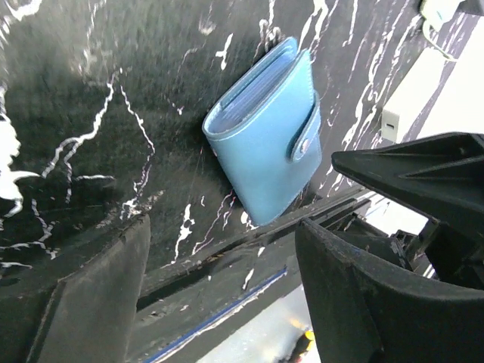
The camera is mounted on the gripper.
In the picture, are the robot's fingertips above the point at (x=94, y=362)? yes
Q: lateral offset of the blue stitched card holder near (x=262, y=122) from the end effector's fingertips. 0.021 m right
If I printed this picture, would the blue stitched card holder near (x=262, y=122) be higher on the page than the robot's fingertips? yes
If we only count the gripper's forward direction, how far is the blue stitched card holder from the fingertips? 0.050 m
